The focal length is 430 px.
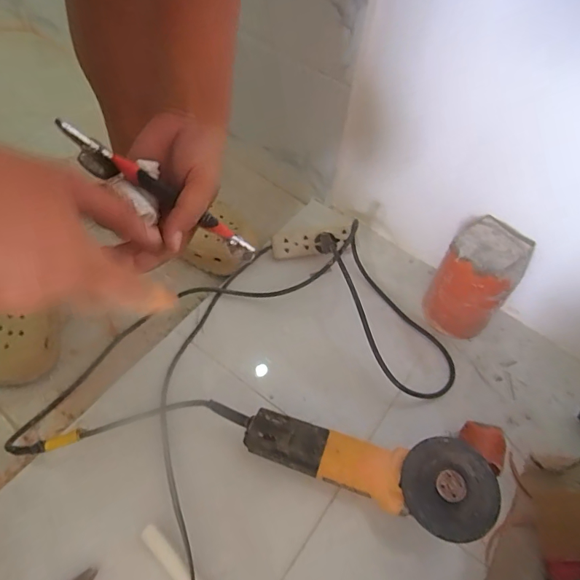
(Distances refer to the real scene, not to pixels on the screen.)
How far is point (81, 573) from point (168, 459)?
0.454 feet

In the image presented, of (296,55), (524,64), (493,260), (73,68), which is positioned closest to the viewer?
(524,64)

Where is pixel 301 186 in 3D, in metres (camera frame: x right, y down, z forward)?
(0.023, -0.205, 0.854)

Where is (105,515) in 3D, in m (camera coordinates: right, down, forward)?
(-0.216, 0.264, 0.509)

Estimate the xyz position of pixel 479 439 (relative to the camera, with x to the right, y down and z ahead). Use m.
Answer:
(0.237, 0.186, 0.536)

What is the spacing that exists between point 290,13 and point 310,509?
665mm

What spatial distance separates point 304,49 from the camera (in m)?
0.635

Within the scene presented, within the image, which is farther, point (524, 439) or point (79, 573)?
point (524, 439)

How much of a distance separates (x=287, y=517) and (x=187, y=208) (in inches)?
15.14

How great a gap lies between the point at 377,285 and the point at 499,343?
0.211 m

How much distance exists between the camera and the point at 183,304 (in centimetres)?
70.6

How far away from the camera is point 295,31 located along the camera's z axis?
0.624m

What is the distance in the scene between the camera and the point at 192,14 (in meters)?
0.342

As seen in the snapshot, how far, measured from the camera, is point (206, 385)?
24.11 inches

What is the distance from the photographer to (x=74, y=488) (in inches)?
20.79

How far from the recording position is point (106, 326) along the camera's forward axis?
2.241ft

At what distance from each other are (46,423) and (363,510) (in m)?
0.435

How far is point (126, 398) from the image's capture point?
60.3 centimetres

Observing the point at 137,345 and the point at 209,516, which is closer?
the point at 209,516

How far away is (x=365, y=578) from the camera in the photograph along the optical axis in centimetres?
48.9

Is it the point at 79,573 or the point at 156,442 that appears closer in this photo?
the point at 79,573

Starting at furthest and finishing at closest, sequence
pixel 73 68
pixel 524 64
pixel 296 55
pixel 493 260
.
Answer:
pixel 73 68, pixel 296 55, pixel 493 260, pixel 524 64

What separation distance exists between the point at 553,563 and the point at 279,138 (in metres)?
0.747
